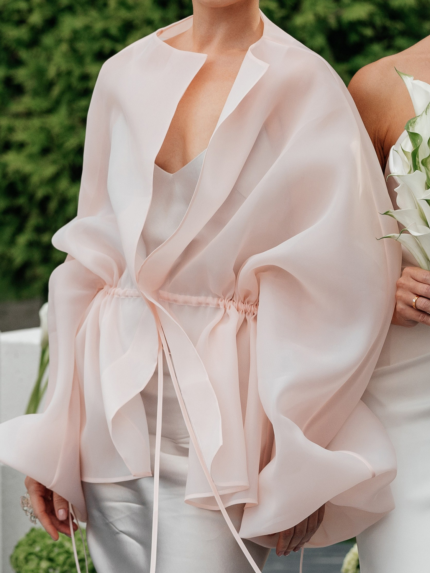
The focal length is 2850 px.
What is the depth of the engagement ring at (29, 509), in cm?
415.0
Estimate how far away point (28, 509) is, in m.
4.137
